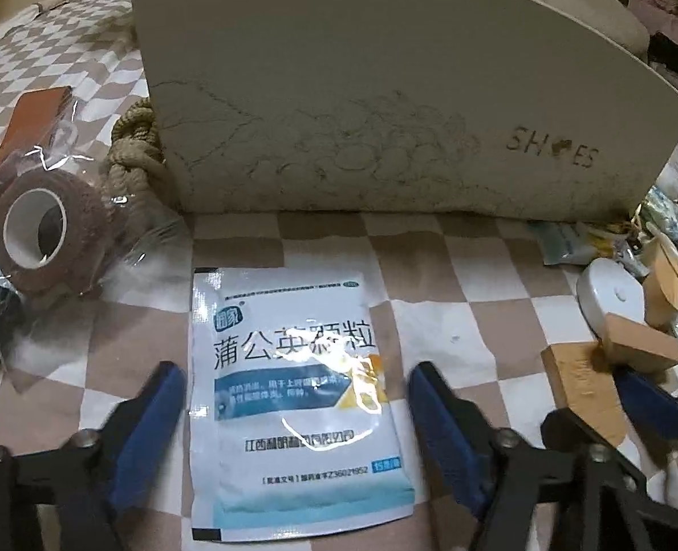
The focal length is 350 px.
**Compare the depth of the spot at pixel (352, 195) and the spot at pixel (308, 383); which is closer to the camera?**
The spot at pixel (308, 383)

**Which sits closer to the camera, the spot at pixel (565, 209) or the spot at pixel (481, 424), in this frame?**
The spot at pixel (481, 424)

**Which of the two, the spot at pixel (427, 214) or the spot at pixel (203, 376), is further from the camera?**
The spot at pixel (427, 214)

**Tell me the distance from the viewpoint to the spot at pixel (483, 256). Use mm.**
Around 165 millimeters

